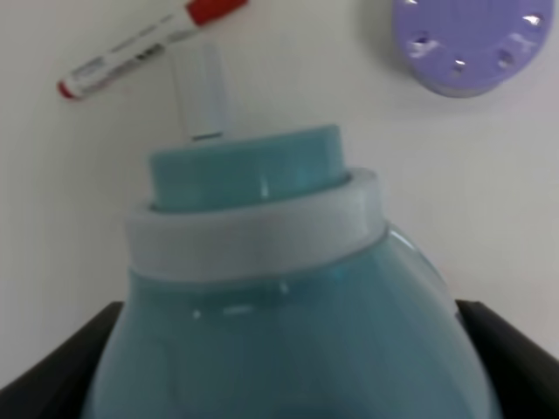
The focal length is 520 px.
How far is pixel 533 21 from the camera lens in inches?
9.96

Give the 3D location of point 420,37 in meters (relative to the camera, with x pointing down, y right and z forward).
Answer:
(-0.088, 0.072, 0.266)

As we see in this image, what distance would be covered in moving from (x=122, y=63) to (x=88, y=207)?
10.3 centimetres

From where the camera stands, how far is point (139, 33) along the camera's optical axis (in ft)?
1.161

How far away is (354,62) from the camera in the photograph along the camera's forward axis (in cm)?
33.0

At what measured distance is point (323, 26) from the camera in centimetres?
33.4

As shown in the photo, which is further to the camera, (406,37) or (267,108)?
(267,108)

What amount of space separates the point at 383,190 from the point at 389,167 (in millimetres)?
15

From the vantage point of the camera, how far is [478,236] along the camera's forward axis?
31.2 centimetres

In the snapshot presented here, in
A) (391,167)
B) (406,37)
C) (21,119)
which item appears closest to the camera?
(406,37)

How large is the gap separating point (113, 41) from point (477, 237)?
273mm

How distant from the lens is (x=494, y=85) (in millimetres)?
265

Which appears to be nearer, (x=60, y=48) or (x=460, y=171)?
(x=460, y=171)

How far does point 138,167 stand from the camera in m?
0.361

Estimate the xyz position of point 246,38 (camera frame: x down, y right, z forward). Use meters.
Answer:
(-0.114, -0.020, 0.347)

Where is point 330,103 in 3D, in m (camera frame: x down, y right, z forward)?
(-0.069, 0.034, 0.334)

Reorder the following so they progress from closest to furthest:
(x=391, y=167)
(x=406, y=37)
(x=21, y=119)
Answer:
(x=406, y=37)
(x=391, y=167)
(x=21, y=119)

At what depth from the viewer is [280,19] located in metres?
0.341

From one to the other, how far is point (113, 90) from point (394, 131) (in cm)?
18.9

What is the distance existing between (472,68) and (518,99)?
0.062 meters

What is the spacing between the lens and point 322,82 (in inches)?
13.18

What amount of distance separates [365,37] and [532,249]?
0.525ft
